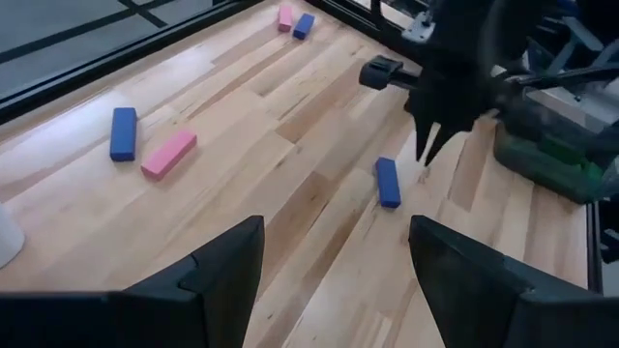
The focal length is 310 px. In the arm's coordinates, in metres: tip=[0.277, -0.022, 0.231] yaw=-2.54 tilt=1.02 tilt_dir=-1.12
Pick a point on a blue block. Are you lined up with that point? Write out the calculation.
Blue block: at (126, 116)
Going straight down, the gripper lands at: (261, 347)
Offset right in the picture ~ -0.197 m
Offset up in the picture ~ 0.248 m
Picture right, in the arm's axes = (cos(yaw), sin(yaw)) = (cos(-2.54), sin(-2.54)) = (-0.824, -0.566)
Picture up, in the arm's axes = (-sin(yaw), cos(yaw)) = (0.566, -0.824)
Move = offset right * picture right + offset up * picture up = -0.197 * (-0.824, -0.566) + 0.248 * (0.566, -0.824) = (0.303, -0.093) m
Goal = tip + move = (0.277, -0.022) + (0.303, -0.093) = (0.580, -0.115) m
Length of the move = sqrt(0.303**2 + (-0.093)**2) = 0.317 m
Lined up (within 0.02 m)? 0.317 >= 0.02, so no
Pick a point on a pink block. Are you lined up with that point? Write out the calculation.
Pink block: at (162, 160)
Going straight down, the gripper lands at: (261, 347)
Offset right in the picture ~ -0.138 m
Offset up in the picture ~ 0.189 m
Picture right, in the arm's axes = (cos(yaw), sin(yaw)) = (cos(-2.54), sin(-2.54)) = (-0.824, -0.566)
Picture up, in the arm's axes = (-sin(yaw), cos(yaw)) = (0.566, -0.824)
Move = offset right * picture right + offset up * picture up = -0.138 * (-0.824, -0.566) + 0.189 * (0.566, -0.824) = (0.221, -0.078) m
Goal = tip + move = (0.277, -0.022) + (0.221, -0.078) = (0.498, -0.100) m
Length of the move = sqrt(0.221**2 + (-0.078)**2) = 0.234 m
Lined up (within 0.02 m)? 0.234 >= 0.02, so no
